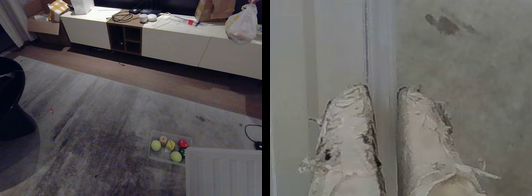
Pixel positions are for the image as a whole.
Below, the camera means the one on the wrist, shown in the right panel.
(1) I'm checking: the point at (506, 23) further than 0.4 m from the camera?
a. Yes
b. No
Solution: a.
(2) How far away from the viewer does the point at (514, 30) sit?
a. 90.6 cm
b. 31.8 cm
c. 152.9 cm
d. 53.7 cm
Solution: a.
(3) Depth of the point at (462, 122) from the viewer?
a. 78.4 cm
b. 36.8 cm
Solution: a.
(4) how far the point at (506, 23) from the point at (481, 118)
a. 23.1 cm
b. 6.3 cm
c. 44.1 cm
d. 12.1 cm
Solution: a.
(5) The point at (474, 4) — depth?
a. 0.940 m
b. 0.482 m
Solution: a.
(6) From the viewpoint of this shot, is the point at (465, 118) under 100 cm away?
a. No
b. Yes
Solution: b.
